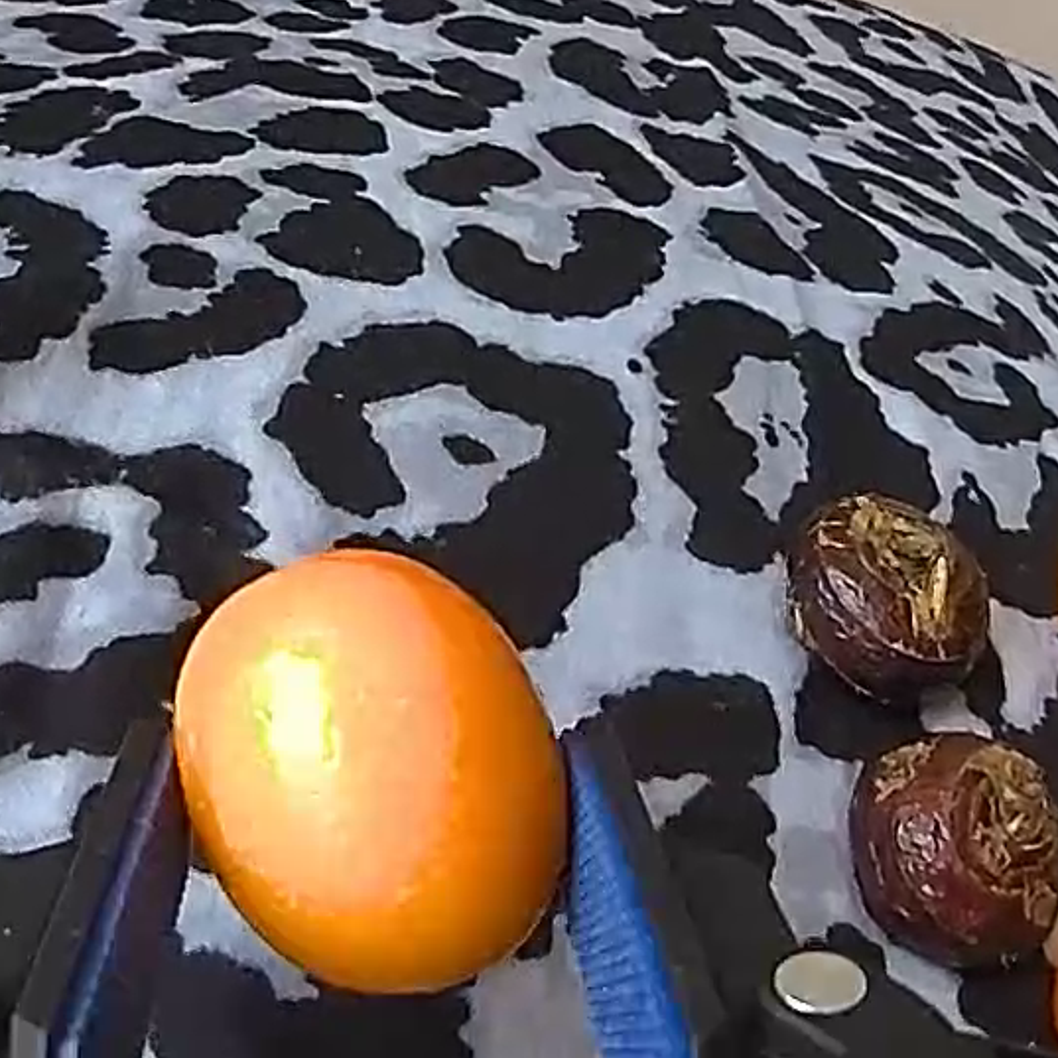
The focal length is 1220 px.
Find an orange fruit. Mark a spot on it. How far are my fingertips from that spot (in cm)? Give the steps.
Where the fingertips would meet: pixel (365, 760), depth ~ 13.1 cm
Orange fruit: pixel (365, 757), depth ~ 10.1 cm
Ahead = object depth - fingertip depth = 10.1 - 13.1 = -3.0 cm
Right of the fingertips ~ 0.0 cm
Down from the fingertips ~ -0.8 cm
Straight-line distance = sqrt(ahead**2 + right**2 + down**2) = sqrt((-3.0)**2 + 0.0**2 + (-0.8)**2) = 3.1 cm
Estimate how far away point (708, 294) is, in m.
0.270
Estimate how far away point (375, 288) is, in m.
0.252
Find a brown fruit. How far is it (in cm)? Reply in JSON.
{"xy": [956, 828], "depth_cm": 16.4}
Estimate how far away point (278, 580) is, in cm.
11.4
